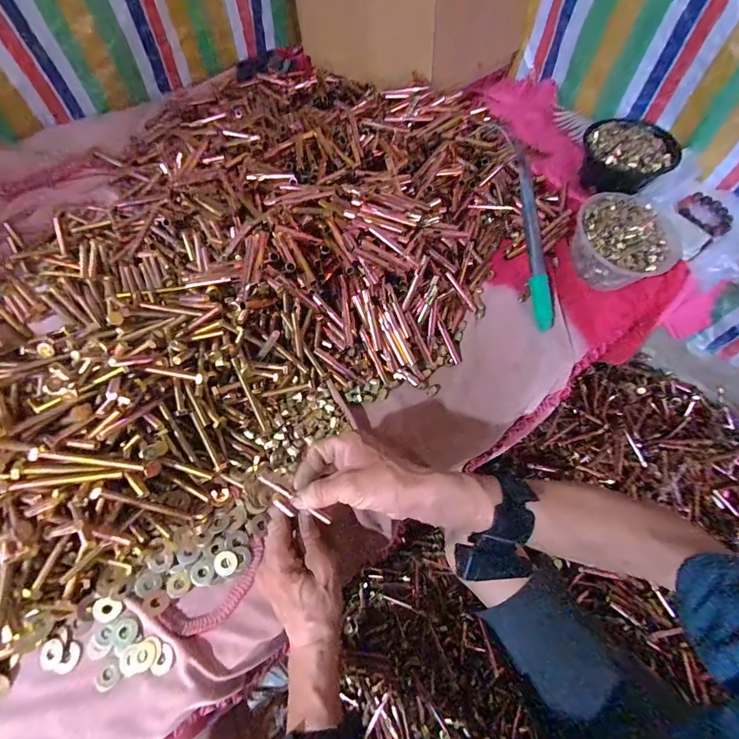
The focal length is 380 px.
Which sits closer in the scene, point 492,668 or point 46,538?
point 46,538

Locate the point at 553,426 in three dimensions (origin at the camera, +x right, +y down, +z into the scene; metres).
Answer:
(0.424, 0.131, 0.876)

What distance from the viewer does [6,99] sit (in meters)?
0.71

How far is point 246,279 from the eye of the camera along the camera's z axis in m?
0.48

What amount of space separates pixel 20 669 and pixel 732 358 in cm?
132.2

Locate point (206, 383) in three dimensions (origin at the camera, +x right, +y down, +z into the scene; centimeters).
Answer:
(-20.3, 1.8, 47.5)

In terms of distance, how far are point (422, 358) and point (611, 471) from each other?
1.973ft

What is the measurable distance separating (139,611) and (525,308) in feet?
2.14

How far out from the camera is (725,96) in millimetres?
599

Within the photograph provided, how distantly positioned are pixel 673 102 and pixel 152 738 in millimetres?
1181

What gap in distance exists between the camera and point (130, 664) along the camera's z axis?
377 mm

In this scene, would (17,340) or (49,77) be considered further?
(49,77)

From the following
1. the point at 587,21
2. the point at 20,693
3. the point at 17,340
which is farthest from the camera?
the point at 587,21

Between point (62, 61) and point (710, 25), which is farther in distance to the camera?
point (62, 61)

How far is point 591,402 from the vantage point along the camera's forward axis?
91.3 centimetres

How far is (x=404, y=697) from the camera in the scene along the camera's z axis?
68.2 centimetres

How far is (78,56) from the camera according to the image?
0.74 metres

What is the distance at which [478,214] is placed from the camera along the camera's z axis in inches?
26.74

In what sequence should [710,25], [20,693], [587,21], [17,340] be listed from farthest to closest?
[587,21]
[710,25]
[17,340]
[20,693]

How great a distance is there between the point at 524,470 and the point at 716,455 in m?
0.51

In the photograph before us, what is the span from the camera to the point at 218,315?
485mm

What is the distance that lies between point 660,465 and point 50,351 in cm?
115.7

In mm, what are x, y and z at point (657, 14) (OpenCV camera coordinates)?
(487, -599, 644)
